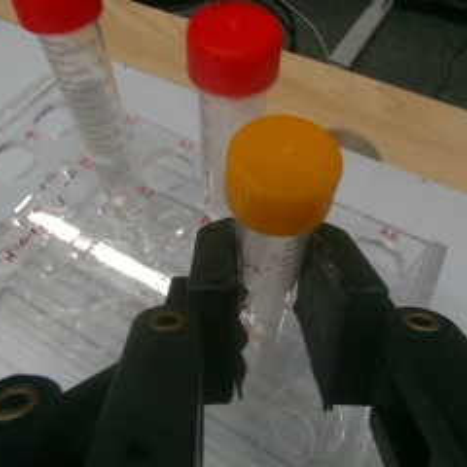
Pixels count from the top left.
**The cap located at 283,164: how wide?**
17 millimeters

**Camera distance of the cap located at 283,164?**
64 millimeters

